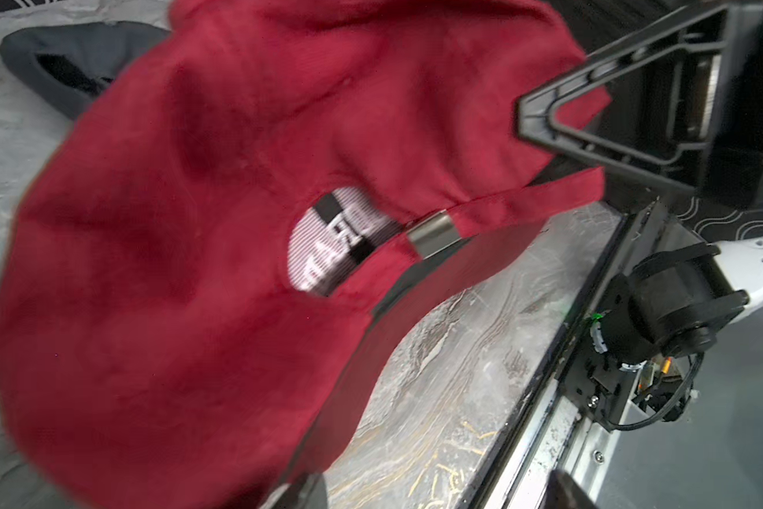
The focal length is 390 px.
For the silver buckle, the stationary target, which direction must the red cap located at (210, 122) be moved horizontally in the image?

right

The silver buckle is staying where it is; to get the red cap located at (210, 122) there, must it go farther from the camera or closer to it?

farther

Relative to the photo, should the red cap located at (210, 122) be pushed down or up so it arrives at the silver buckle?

down

